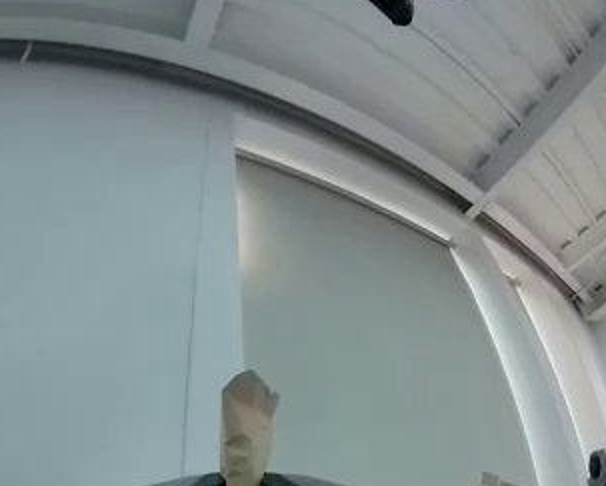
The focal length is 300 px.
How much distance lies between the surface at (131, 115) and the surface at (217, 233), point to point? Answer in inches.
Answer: 25.9 in.
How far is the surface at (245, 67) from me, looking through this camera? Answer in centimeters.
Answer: 136.9 cm.
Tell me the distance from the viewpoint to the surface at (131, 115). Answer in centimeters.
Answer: 99.1 cm.
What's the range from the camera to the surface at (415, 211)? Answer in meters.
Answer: 1.958 m.
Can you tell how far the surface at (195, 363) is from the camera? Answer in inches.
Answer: 17.6 in.
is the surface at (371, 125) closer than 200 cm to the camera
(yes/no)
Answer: Yes.
